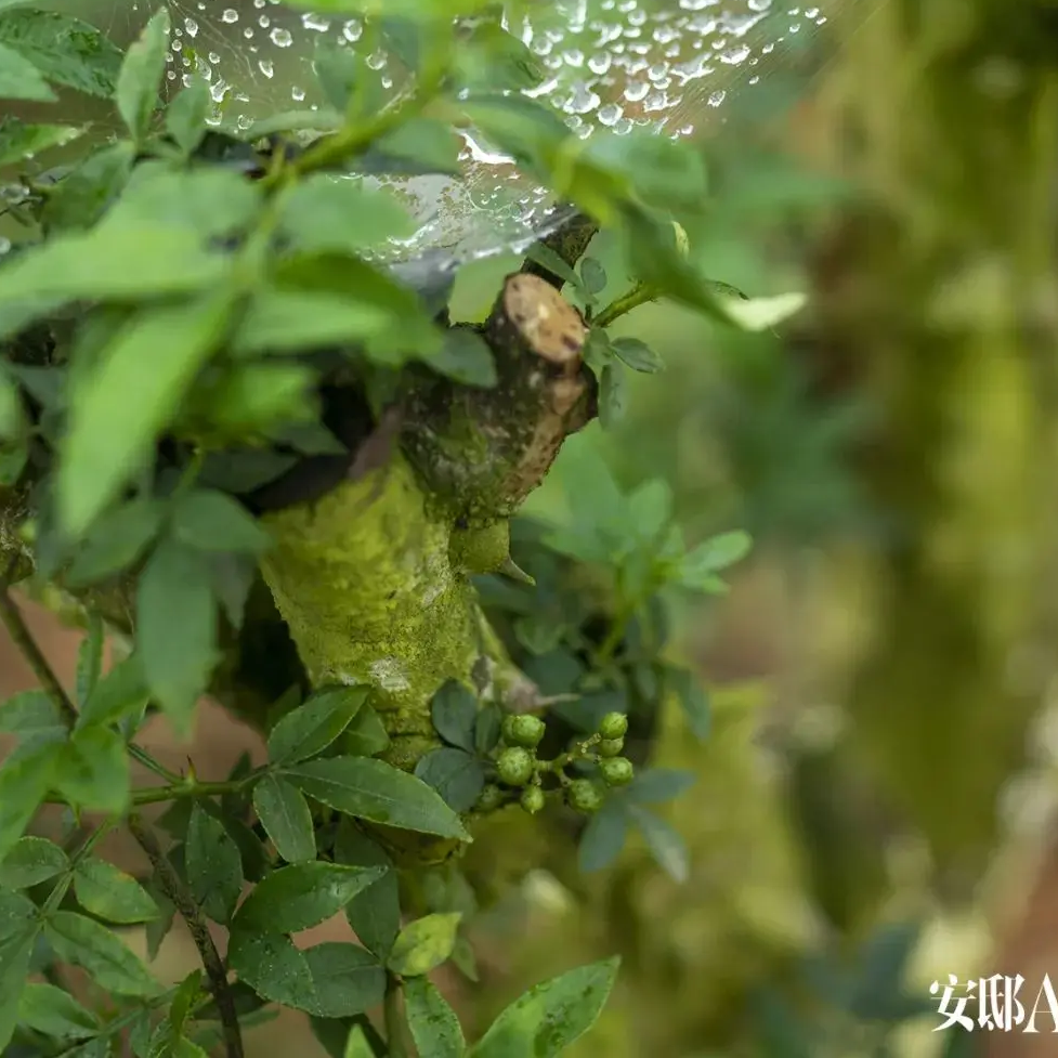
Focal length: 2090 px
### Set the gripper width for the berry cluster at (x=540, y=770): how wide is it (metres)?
0.021 metres.

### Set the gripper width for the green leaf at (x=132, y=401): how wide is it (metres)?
0.014 metres.

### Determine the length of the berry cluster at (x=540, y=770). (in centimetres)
3.4 centimetres.

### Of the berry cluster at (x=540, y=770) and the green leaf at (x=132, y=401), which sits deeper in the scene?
The berry cluster.

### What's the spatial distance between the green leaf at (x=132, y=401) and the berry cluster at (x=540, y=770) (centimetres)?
19.8 centimetres.

